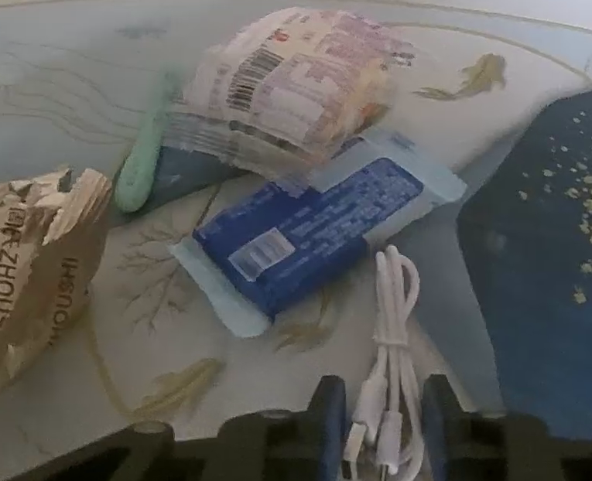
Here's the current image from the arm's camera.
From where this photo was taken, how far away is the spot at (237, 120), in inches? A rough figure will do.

About 8 inches from the camera.

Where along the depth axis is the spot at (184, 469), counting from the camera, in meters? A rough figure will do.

It's 0.09 meters away.

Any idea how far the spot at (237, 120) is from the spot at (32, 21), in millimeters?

It's about 246 millimeters.

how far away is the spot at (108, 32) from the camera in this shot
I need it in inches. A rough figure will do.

Roughly 13 inches from the viewpoint.

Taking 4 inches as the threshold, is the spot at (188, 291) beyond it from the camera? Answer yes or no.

Yes.

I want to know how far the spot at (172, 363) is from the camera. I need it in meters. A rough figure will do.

About 0.19 meters from the camera.

